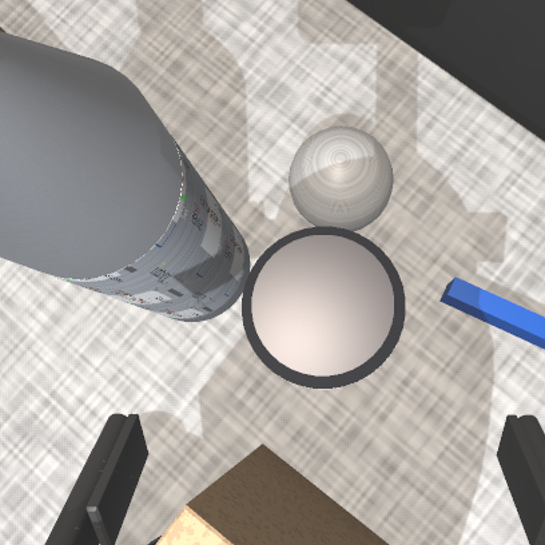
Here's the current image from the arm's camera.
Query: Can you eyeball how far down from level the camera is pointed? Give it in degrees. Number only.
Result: 75
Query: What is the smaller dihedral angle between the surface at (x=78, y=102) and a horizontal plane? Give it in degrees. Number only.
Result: 64
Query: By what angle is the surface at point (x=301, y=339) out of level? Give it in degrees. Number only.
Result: 0
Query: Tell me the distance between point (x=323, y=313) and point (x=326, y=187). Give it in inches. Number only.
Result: 4.3
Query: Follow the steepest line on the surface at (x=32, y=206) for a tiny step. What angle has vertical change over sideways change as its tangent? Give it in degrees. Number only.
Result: 64
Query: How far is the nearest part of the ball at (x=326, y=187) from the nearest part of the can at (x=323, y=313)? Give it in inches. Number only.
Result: 1.1
